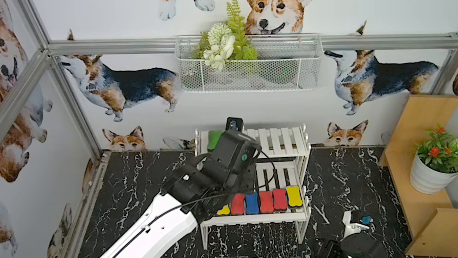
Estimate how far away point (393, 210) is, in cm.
106.9
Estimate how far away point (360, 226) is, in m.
0.698
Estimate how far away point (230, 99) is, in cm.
111.8
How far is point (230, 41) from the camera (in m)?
0.794
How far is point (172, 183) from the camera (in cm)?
49.5
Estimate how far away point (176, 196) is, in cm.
48.2
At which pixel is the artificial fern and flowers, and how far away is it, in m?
(221, 44), 0.807 m
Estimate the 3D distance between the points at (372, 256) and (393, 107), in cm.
77.6
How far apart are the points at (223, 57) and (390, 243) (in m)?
0.723
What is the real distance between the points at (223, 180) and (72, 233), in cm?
77.9
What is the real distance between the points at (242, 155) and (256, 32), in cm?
56.3
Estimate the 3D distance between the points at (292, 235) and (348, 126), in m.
0.489
